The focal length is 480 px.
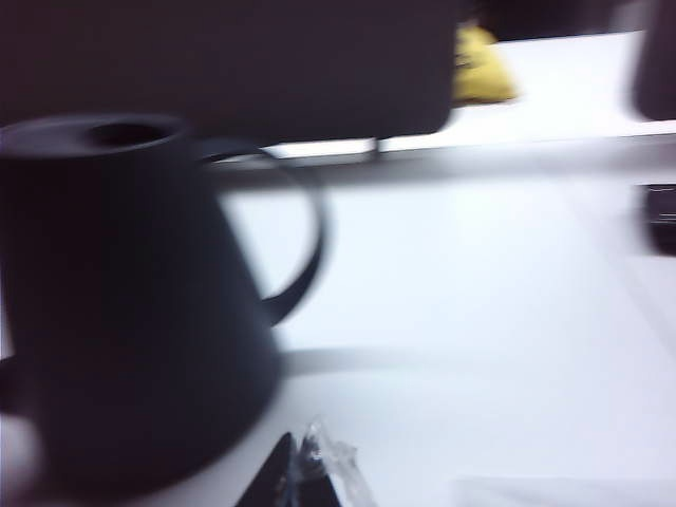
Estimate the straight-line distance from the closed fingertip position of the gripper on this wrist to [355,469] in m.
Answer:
0.173

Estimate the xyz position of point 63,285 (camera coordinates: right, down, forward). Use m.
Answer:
(-0.119, 0.014, 0.205)

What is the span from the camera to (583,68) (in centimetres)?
91.5

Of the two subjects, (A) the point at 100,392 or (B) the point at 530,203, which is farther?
(B) the point at 530,203

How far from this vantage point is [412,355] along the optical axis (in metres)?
0.318

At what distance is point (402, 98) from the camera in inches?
23.23

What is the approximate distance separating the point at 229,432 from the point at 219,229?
0.113 m

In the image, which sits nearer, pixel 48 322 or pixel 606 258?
pixel 48 322

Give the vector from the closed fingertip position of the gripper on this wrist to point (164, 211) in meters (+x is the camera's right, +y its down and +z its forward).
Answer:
(-0.071, -0.055, 0.119)

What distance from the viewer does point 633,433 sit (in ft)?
0.834

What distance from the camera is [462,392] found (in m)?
0.288

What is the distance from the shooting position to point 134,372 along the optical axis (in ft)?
0.739

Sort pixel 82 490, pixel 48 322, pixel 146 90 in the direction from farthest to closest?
1. pixel 146 90
2. pixel 82 490
3. pixel 48 322

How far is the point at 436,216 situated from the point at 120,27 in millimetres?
436

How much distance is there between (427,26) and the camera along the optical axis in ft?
1.777

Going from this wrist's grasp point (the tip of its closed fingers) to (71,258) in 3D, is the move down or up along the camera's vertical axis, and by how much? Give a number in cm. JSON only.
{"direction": "up", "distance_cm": 3.5}

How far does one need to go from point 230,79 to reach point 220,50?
0.115ft

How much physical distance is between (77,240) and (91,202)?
0.68 inches

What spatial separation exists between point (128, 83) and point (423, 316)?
1.621ft

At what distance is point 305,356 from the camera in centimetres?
32.6

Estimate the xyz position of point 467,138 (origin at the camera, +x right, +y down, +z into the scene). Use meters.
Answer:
(0.168, -0.154, 0.656)

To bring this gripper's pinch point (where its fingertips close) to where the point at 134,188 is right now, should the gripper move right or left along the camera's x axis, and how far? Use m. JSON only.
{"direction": "left", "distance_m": 0.080}

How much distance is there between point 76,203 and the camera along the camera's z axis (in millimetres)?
196

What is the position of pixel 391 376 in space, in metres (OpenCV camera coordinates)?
(0.030, 0.079, 0.304)

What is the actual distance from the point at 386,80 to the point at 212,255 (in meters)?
0.415

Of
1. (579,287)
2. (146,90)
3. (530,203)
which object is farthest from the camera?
(146,90)

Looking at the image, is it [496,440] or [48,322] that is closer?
[48,322]
